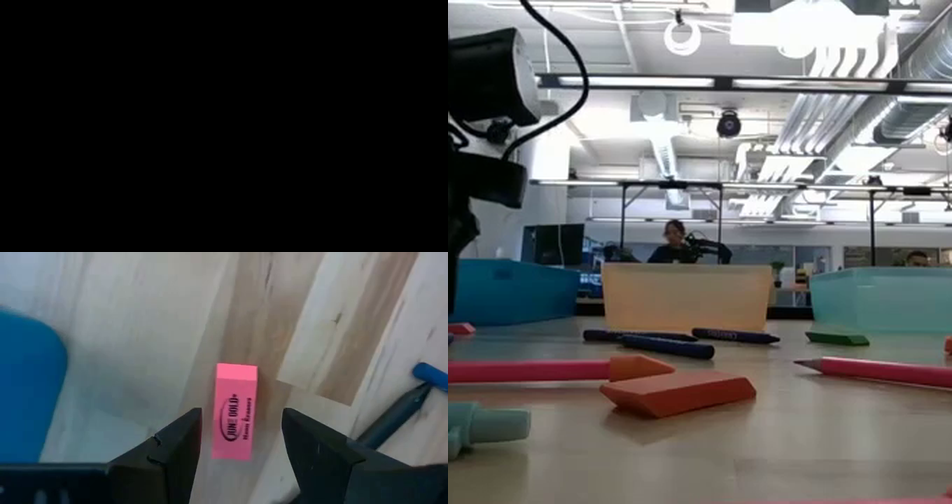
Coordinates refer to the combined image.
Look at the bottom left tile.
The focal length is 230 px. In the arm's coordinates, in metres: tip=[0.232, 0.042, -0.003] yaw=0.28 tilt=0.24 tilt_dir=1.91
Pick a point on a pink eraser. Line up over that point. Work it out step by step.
Pink eraser: pixel (236, 412)
Where the gripper would land: (245, 417)
Error right in the image ~ -0.005 m
Error up in the image ~ 0.001 m
Image right, in the arm's axes = (cos(yaw), sin(yaw)) = (cos(0.28), sin(0.28)) = (0.961, 0.276)
Image up, in the arm's axes = (-sin(yaw), cos(yaw)) = (-0.276, 0.961)
Move = error right * image right + error up * image up = -0.005 * (0.961, 0.276) + 0.001 * (-0.276, 0.961) = (-0.005, 0.000) m
Goal = tip + move = (0.232, 0.042) + (-0.005, 0.000) = (0.227, 0.042) m
Length of the move = sqrt((-0.005)**2 + 0.000**2) = 0.005 m
Lined up before moving (within 0.02 m)? 0.005 < 0.02, so yes
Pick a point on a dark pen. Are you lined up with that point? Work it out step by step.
Dark pen: pixel (395, 414)
Where the gripper would land: (245, 417)
Error right in the image ~ 0.079 m
Error up in the image ~ -0.001 m
Image right, in the arm's axes = (cos(yaw), sin(yaw)) = (cos(0.28), sin(0.28)) = (0.961, 0.276)
Image up, in the arm's axes = (-sin(yaw), cos(yaw)) = (-0.276, 0.961)
Move = error right * image right + error up * image up = 0.079 * (0.961, 0.276) + (-0.001) * (-0.276, 0.961) = (0.076, 0.021) m
Goal = tip + move = (0.232, 0.042) + (0.076, 0.021) = (0.308, 0.063) m
Length of the move = sqrt(0.076**2 + 0.021**2) = 0.079 m
Lined up (within 0.02 m)? 0.079 >= 0.02, so no
